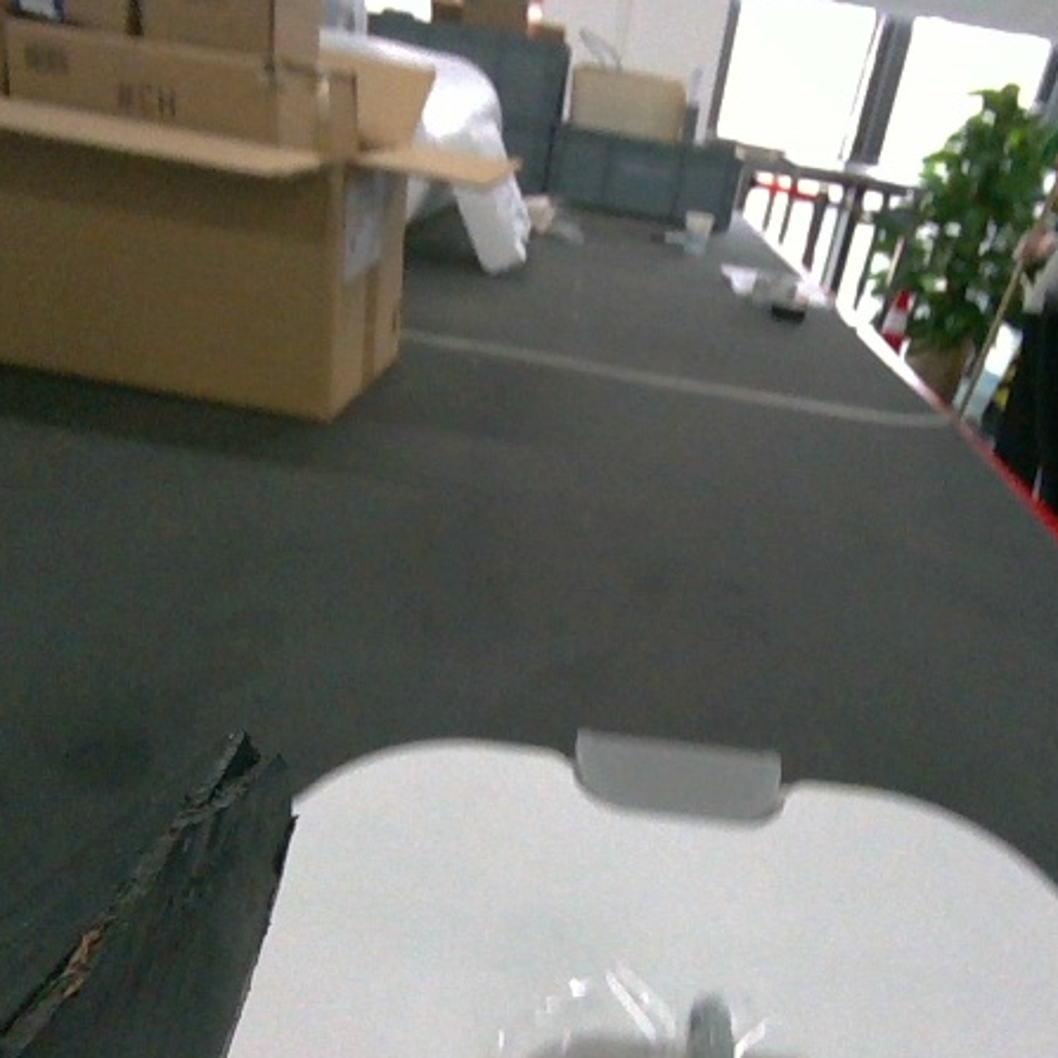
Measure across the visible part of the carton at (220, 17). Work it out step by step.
Actual size ≈ 15.6 cm
Opposite edges: (140, 17), (320, 17)
Apparent size = 320 − 140 = 180 px
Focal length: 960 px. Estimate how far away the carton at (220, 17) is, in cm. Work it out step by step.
Depth = focal length × actual size / apparent size = 960 × 15.6 / 180 = 83.2 cm
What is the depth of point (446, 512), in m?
0.827
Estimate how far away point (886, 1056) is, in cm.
22.2
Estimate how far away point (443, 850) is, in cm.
25.8
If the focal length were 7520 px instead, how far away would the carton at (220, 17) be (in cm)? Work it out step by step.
Depth = focal length × actual size / apparent size = 7520 × 15.6 / 180 = 651.7 cm
